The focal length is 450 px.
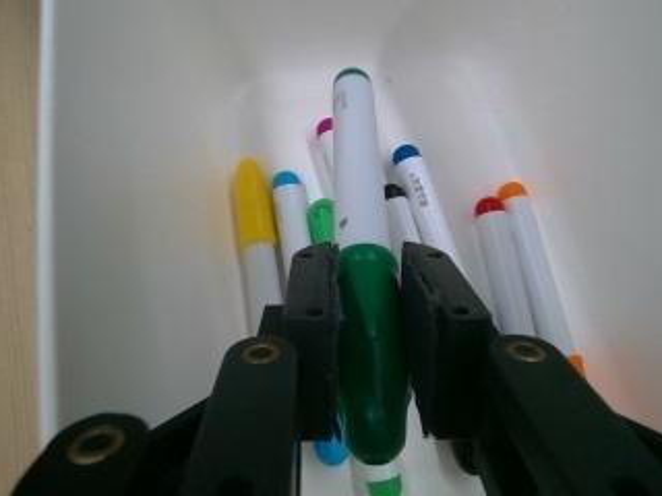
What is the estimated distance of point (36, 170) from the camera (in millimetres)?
238

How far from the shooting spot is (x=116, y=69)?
0.379 ft

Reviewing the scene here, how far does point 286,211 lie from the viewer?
216 mm

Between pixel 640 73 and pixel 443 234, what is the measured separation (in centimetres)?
9.8

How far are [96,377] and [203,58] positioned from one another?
176 mm

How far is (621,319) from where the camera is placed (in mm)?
197

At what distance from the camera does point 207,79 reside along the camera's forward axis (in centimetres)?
22.1

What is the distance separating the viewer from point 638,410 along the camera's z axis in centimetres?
19.0

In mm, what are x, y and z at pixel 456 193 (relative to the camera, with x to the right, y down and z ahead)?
(65, -29, 235)

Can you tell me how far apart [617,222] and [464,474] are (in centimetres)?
12.8

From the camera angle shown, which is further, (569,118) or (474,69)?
(474,69)

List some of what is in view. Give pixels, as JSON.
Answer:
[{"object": "green-capped white marker", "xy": [363, 280]}]

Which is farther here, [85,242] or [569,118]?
[569,118]

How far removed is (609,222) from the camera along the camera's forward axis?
197 mm

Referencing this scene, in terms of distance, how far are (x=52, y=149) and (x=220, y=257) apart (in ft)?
0.443

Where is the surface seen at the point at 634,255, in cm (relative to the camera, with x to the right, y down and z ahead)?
(12.7, 0.3, 18.7)

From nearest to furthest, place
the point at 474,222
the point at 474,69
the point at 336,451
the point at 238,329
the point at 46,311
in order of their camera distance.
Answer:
the point at 46,311
the point at 336,451
the point at 238,329
the point at 474,222
the point at 474,69

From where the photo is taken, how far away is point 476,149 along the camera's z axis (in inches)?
9.56
